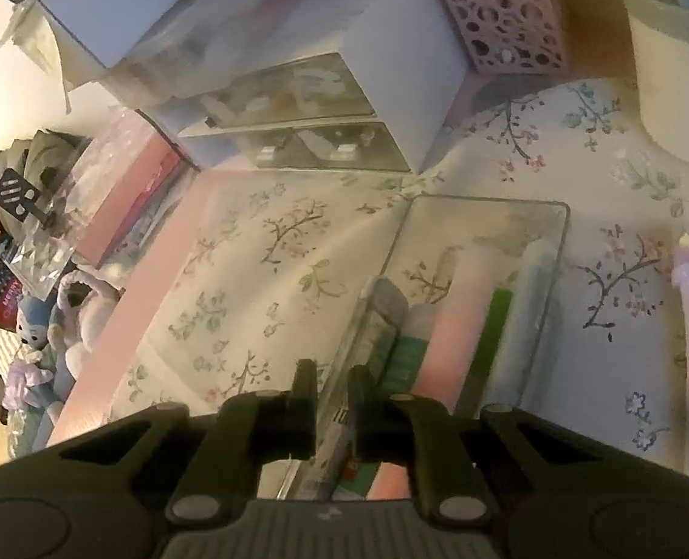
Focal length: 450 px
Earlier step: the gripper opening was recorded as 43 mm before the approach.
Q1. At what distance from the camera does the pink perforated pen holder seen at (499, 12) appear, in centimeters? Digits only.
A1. 22.4

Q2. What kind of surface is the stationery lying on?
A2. It is lying on a pale surface printed with flowers and leafy branches.

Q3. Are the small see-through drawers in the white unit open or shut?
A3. Shut

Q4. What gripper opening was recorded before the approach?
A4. The recorded gripper opening was 43 mm.

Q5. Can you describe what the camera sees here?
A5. A dark gripper points at a clear case holding several pens or markers, including pink, green and pale blue ones. Behind it are a white unit with small see-through drawers and a pink holder with round holes. Small dolls or toys and other clutter sit off to the left.

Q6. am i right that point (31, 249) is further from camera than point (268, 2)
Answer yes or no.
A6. Yes.

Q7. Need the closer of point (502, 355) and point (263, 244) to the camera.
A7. point (502, 355)

